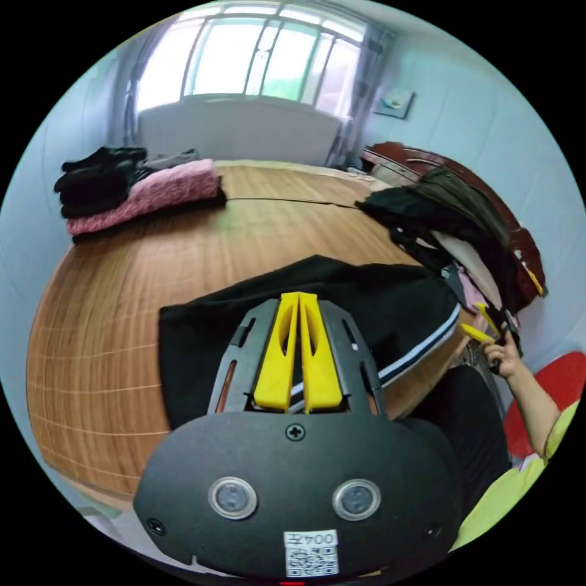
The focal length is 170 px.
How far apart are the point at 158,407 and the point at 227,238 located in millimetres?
418

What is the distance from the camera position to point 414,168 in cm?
127.8

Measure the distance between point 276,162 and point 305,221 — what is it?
1.185m

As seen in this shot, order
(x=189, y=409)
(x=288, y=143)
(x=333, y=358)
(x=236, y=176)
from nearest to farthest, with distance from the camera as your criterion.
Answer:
(x=333, y=358) < (x=189, y=409) < (x=236, y=176) < (x=288, y=143)

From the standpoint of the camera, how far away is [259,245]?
44.4cm

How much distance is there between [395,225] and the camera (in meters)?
0.736

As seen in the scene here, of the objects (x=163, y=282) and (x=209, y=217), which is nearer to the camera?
(x=163, y=282)

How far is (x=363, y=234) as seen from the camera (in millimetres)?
632

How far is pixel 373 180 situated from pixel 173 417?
2.215 metres

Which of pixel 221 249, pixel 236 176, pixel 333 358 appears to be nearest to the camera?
pixel 333 358

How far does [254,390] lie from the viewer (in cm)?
6.4

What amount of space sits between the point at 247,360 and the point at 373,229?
0.802m

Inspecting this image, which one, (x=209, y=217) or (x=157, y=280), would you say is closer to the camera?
(x=157, y=280)

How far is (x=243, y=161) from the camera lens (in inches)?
44.64

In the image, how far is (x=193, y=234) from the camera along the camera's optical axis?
42.7 cm

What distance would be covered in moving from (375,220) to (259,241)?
651 mm

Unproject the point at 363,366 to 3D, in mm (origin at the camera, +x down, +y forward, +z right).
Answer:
(33, 74, 33)

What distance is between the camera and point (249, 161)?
3.791 feet

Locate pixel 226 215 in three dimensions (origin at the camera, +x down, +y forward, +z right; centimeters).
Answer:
(-27.4, 51.2, -22.6)

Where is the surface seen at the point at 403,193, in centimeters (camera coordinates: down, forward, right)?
(-57.8, 73.4, 60.2)

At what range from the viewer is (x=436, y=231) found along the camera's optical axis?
65.6 centimetres

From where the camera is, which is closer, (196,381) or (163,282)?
(196,381)

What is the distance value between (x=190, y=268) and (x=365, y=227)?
0.688 m
